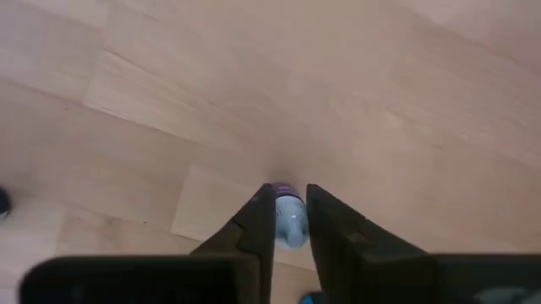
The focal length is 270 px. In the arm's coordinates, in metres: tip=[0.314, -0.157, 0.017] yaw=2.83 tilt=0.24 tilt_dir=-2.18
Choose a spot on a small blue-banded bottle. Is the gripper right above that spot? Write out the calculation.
Small blue-banded bottle: at (292, 218)
Where the gripper would land: (296, 198)
Offset right in the image: about -0.005 m
Offset up in the image: about -0.002 m
Image right, in the arm's axes = (cos(yaw), sin(yaw)) = (cos(2.83), sin(2.83)) = (-0.952, 0.307)
Image up, in the arm's axes = (-sin(yaw), cos(yaw)) = (-0.307, -0.952)
Move = offset right * image right + offset up * image up = -0.005 * (-0.952, 0.307) + (-0.002) * (-0.307, -0.952) = (0.005, 0.000) m
Target = tip + move = (0.314, -0.157) + (0.005, 0.000) = (0.319, -0.157) m
Distance to move = sqrt(0.005^2 + 0.000^2) = 0.005 m
Lined up (within 0.02 m)? 0.005 < 0.02, so yes
